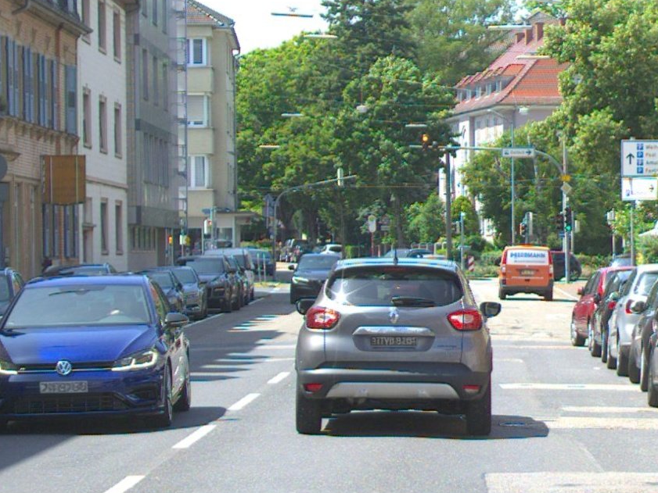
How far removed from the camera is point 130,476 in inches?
763

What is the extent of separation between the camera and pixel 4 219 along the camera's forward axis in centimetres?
6028

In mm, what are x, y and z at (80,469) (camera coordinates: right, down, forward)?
(-1896, 1695, 20547)

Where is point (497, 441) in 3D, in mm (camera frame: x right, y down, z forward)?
(1460, 1682, 23188)

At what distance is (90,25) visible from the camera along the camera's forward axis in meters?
72.6

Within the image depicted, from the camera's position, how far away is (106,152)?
76101mm

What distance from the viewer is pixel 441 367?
74.9ft

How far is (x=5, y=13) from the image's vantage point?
60.4 metres

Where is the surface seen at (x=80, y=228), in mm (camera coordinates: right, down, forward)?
(-6618, -462, 71887)

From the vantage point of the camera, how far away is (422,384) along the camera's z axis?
2283cm

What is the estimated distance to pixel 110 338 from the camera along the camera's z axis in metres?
25.5

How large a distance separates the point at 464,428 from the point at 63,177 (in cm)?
4495

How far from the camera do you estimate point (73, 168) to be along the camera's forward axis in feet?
229
